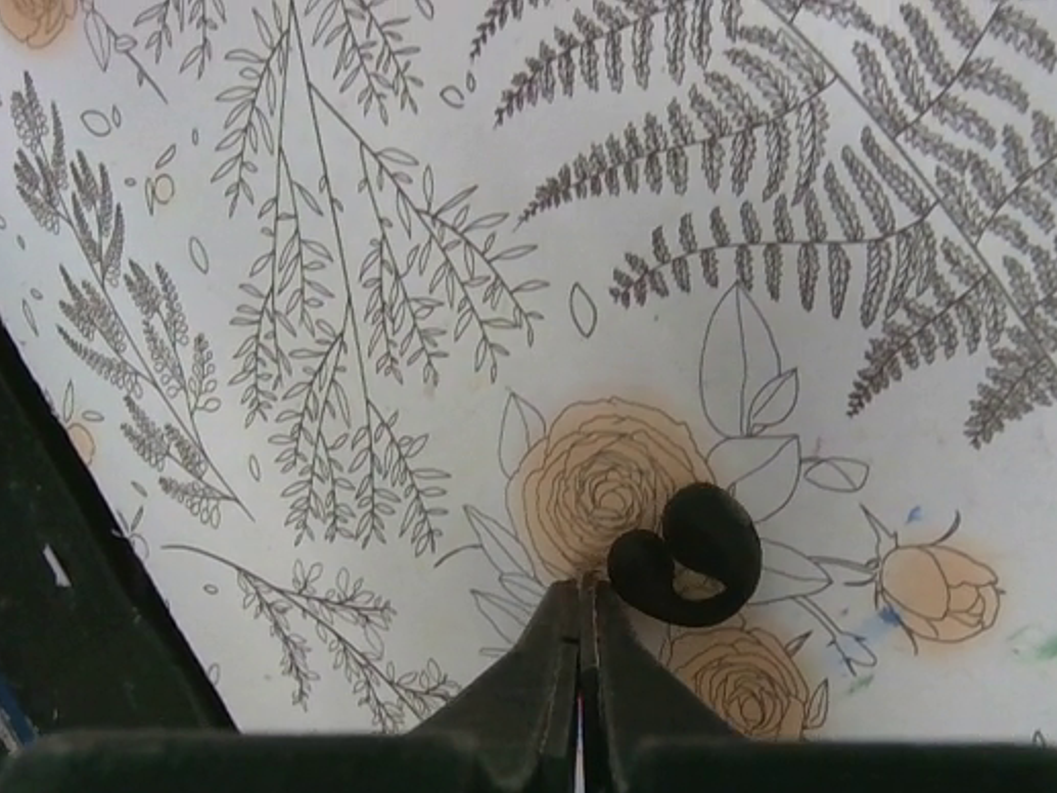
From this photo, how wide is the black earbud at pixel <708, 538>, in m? Just about 0.026 metres.
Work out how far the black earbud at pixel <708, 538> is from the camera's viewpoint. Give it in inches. Looks like 5.5 inches.
